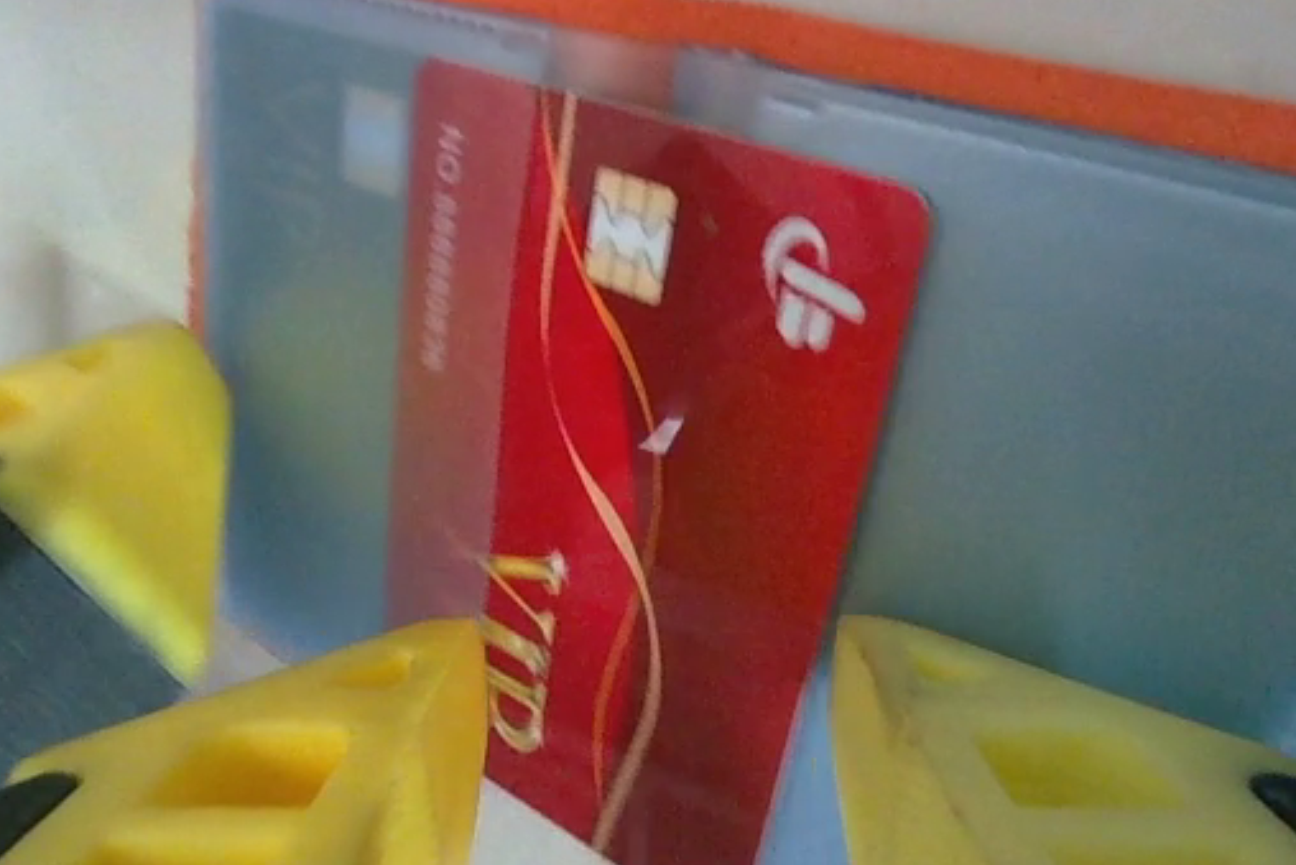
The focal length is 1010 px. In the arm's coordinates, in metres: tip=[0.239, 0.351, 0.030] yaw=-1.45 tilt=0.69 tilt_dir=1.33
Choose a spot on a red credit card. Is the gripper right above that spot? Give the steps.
Red credit card: pixel (656, 307)
Spot straight below the gripper: (714, 628)
Offset right in the image ≈ -0.007 m
Offset up in the image ≈ 0.033 m
Image right, in the arm's axes = (cos(yaw), sin(yaw)) = (cos(-1.45), sin(-1.45)) = (0.121, -0.993)
Image up, in the arm's axes = (-sin(yaw), cos(yaw)) = (0.993, 0.121)
Move = offset right × image right + offset up × image up = -0.007 × (0.121, -0.993) + 0.033 × (0.993, 0.121) = (0.032, 0.011) m
Goal = tip + move = (0.239, 0.351) + (0.032, 0.011) = (0.271, 0.362) m
Distance to move = √(0.032² + 0.011²) = 0.034 m
Lined up (within 0.02 m)? 0.034 ≥ 0.02, so no
